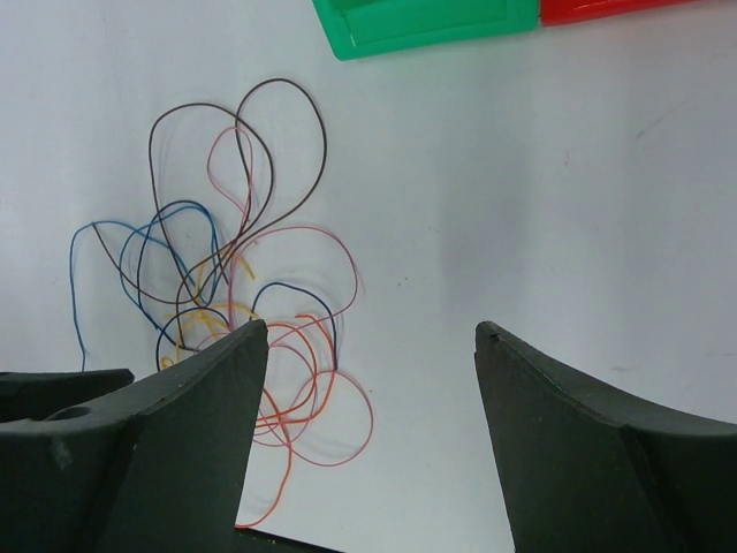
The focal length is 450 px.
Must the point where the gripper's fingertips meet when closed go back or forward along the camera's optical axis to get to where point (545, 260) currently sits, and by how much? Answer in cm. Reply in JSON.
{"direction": "forward", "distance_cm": 12.6}

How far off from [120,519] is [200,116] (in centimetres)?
35.6

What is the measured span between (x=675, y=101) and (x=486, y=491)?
26.4 cm

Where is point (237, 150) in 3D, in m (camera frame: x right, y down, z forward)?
(-0.107, -0.102, 0.353)

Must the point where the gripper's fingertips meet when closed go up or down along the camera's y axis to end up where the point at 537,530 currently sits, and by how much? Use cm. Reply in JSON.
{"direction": "down", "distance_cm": 3.6}

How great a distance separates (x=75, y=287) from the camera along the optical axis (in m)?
0.445

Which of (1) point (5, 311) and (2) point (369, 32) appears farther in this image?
(1) point (5, 311)

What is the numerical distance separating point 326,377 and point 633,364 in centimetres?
20.8

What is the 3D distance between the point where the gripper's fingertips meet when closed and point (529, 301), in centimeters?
16.5

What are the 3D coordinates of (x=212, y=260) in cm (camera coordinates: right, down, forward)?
(-13.4, -1.5, 37.4)

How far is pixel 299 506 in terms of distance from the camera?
368 mm

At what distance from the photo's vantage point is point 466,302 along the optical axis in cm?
29.7

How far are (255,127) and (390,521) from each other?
0.317 metres

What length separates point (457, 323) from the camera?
30.1 cm

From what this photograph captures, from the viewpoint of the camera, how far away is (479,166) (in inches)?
11.21

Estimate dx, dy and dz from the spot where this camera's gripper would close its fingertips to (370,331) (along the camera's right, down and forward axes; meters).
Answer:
(-0.001, 0.021, 0.177)

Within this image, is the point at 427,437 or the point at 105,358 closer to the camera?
the point at 427,437

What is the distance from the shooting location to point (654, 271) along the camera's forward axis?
0.254 meters

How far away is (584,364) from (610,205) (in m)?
0.096

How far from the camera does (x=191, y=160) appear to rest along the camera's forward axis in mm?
372

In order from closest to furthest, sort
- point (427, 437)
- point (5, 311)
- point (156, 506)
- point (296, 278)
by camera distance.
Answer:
point (156, 506) < point (427, 437) < point (296, 278) < point (5, 311)

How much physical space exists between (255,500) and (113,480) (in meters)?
0.368

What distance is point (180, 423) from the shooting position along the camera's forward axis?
83 mm

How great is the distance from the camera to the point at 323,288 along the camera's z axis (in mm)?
337

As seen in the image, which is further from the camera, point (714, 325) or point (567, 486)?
point (714, 325)

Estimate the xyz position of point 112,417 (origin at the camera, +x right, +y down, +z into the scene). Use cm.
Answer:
(-4.2, 2.2, 7.2)

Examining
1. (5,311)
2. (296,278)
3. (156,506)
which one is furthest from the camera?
(5,311)
